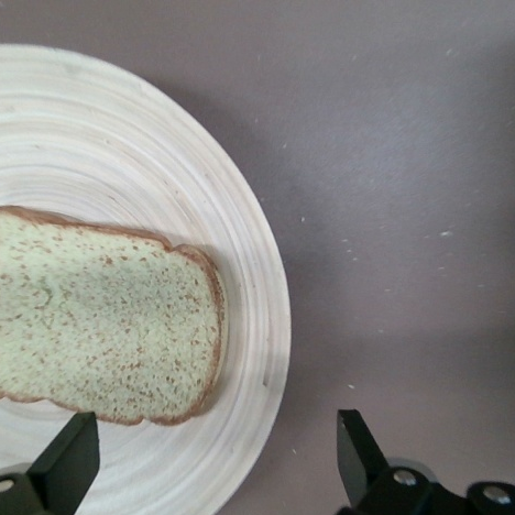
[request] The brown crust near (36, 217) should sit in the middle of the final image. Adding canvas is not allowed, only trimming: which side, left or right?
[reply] Right.
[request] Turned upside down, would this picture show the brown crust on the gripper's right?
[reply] Yes.
